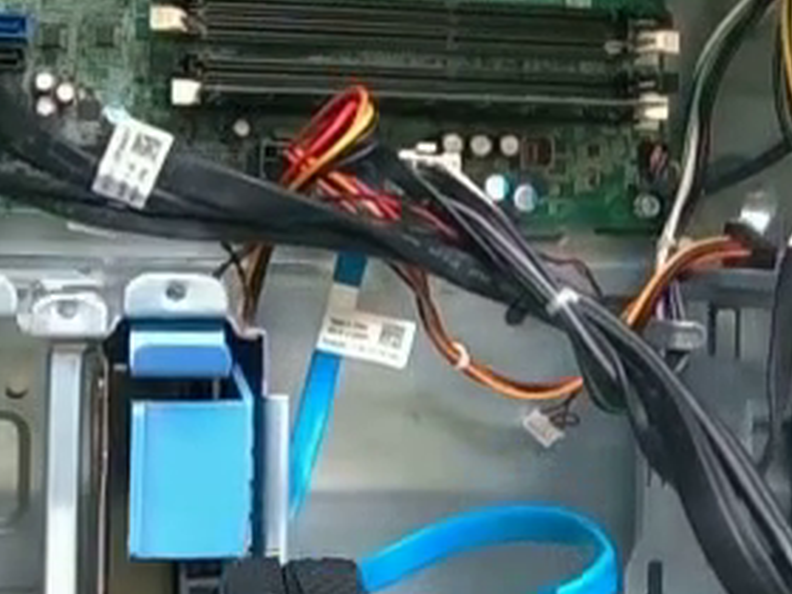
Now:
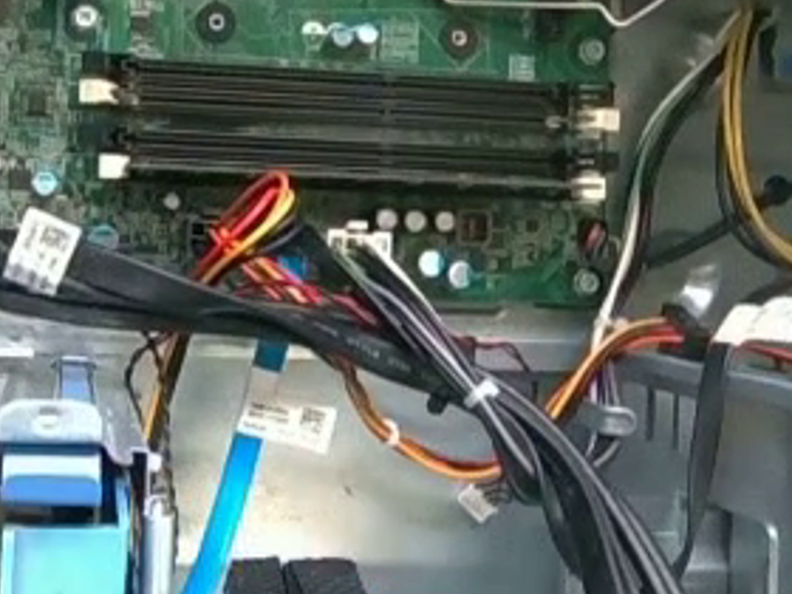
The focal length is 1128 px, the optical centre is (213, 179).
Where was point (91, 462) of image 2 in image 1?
[217, 337]
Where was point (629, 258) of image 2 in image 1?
[690, 180]
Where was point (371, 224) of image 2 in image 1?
[439, 147]
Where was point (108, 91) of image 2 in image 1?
[178, 18]
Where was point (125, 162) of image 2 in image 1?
[197, 88]
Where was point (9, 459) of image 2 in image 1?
[136, 335]
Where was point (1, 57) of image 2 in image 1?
out of view
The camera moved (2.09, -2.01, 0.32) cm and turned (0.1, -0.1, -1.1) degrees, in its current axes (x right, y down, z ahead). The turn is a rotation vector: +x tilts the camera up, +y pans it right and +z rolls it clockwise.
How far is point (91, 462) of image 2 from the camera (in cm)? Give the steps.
Match in image 1: (217, 337)
Lens distortion: small
With the camera's turn undone = (217, 337) rotated by (-0.1, 0.1, 1.1) degrees = (216, 339)
Shift in x = 216 − 91 = 125 px
Pixels from centre = 216 − 213 = 3 px
Depth = (focal length × move right − pixels from centre × move ahead) ÷ shift = (1128 × 2.09 − 3 × 0.32) ÷ 125 = (2357.52 − 0.96) ÷ 125 = 2356.56 ÷ 125 = 18.9 cm
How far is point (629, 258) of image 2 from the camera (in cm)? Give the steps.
Match in image 1: (690, 180)
Lens distortion: small
With the camera's turn undone = (690, 180) rotated by (-0.1, 0.1, 1.1) degrees = (692, 191)
Shift in y = 191 − 258 = -67 px
Pixels from centre = 191 − 179 = 12 px
Depth = (focal length × move down − pixels from centre × move ahead) ÷ shift = (1128 × (-2.01) − 12 × 0.32) ÷ (-67) = (-2267.28 − 3.84) ÷ (-67) = -2271.12 ÷ (-67) = 33.9 cm
